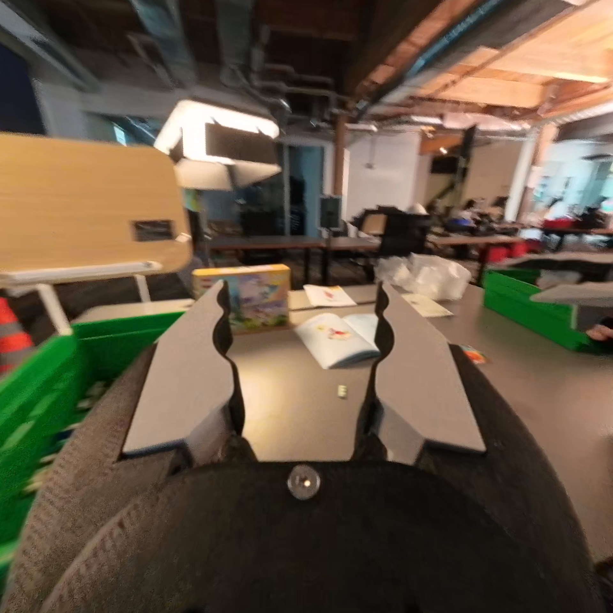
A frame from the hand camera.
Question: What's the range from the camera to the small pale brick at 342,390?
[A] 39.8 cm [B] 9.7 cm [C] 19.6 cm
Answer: A

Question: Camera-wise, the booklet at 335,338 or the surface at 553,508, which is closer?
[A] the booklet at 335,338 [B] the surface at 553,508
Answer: B

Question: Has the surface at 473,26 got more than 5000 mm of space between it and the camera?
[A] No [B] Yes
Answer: A

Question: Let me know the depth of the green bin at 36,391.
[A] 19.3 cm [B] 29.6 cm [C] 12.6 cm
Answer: B

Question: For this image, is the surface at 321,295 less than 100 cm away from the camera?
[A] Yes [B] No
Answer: A

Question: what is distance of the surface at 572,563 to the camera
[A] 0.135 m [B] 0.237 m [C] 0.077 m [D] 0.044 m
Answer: D

